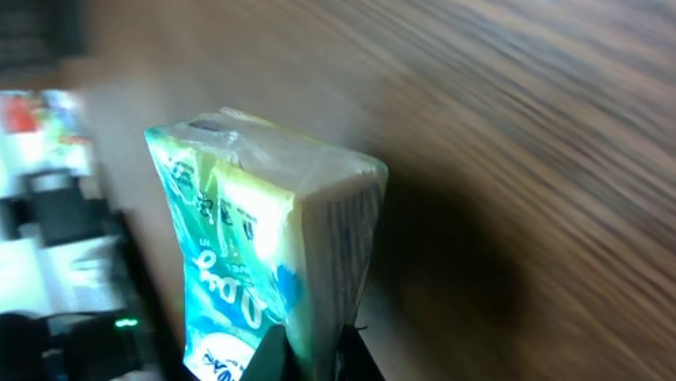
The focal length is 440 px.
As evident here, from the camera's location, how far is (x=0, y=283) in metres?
2.509

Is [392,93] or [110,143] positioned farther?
[110,143]

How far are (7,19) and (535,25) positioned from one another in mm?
499

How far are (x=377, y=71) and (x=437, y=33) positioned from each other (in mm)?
19

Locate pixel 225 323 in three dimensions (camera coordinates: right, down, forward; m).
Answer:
(-0.027, 0.031, 0.103)

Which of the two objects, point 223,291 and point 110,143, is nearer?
point 223,291

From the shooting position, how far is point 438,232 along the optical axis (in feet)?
0.310

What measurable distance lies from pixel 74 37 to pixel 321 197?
495mm

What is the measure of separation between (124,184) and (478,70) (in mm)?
446

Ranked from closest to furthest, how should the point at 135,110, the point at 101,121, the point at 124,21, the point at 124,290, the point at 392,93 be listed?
the point at 392,93
the point at 124,21
the point at 135,110
the point at 124,290
the point at 101,121

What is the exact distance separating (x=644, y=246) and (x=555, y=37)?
0.105 ft

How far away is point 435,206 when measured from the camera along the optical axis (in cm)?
9.3

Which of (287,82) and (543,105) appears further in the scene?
(287,82)

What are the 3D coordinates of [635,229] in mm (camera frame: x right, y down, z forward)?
(41, 5, 63)

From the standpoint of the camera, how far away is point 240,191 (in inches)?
3.04

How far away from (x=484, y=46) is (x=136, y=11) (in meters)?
0.246

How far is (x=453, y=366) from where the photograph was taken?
10.0 centimetres

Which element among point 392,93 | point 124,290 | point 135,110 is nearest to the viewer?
point 392,93

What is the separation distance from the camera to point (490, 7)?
0.240 feet

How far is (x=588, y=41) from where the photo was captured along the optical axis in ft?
0.205

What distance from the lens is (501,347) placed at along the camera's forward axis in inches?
3.45

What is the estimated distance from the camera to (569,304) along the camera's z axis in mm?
74

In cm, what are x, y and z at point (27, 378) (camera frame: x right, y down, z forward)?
(-22.9, 13.9, 31.3)
